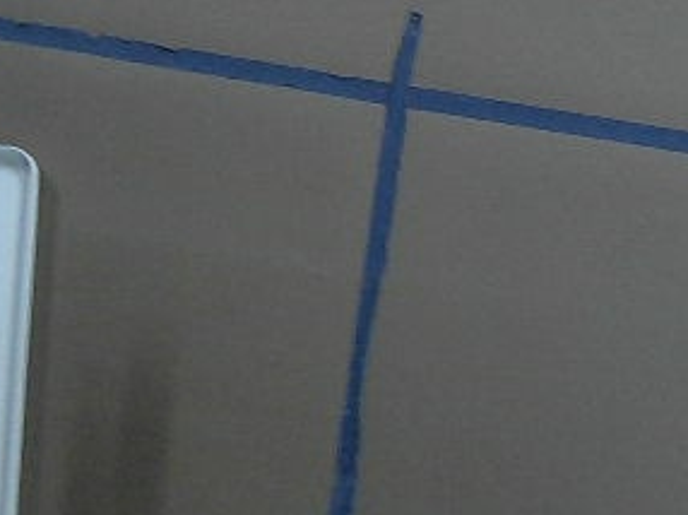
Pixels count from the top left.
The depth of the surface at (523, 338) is 472 millimeters.
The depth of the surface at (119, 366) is 472 millimeters.
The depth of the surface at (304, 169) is 479 millimeters.
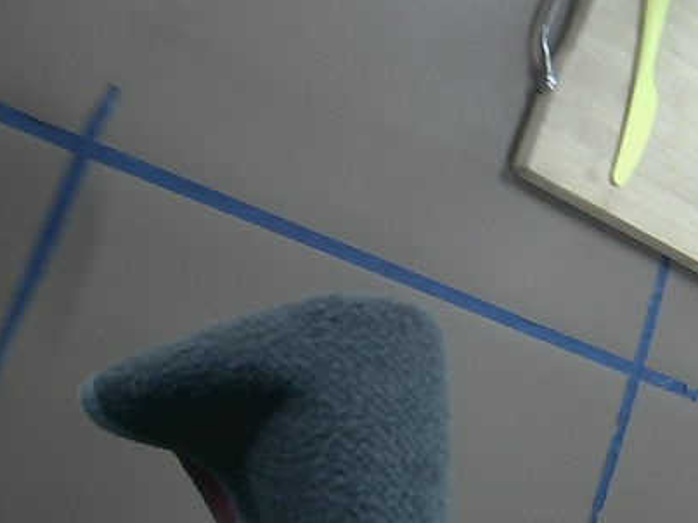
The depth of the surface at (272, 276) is 474 millimeters.
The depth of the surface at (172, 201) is 453 millimeters.
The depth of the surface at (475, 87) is 530 millimeters.
